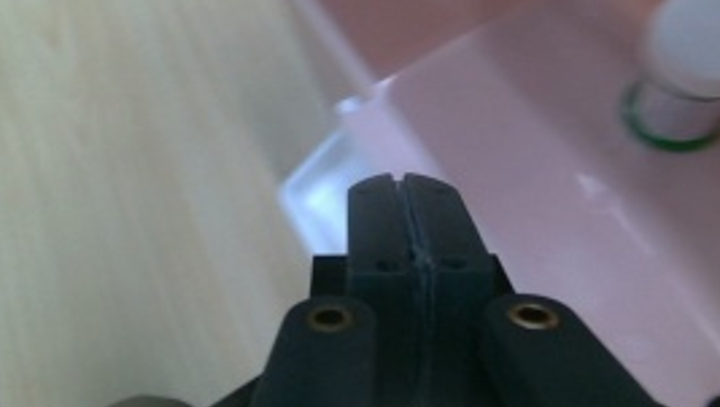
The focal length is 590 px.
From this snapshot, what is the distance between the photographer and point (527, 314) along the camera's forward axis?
2.91 inches

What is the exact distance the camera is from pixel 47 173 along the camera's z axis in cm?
29.4

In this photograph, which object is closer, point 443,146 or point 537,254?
point 537,254

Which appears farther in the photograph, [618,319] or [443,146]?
[443,146]

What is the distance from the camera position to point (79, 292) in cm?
26.3

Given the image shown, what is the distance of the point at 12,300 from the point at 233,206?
11.2 cm

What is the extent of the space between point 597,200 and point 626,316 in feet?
0.153

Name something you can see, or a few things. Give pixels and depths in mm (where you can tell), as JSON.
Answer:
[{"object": "white latch", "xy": [316, 190]}, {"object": "bottle", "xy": [707, 49], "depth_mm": 195}]

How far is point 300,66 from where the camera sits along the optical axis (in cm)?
29.2

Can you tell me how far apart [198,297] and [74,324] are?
0.059 meters

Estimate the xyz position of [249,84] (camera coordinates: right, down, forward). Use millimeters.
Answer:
(-56, -60, 293)

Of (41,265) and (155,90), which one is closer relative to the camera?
(41,265)

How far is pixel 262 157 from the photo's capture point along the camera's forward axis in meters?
0.274

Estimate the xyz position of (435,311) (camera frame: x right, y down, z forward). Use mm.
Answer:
(10, 14, 78)

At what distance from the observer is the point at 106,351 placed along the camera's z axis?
250 mm

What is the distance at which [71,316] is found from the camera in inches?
10.21

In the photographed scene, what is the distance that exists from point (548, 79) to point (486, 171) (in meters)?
0.053

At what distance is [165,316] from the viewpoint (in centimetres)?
25.2
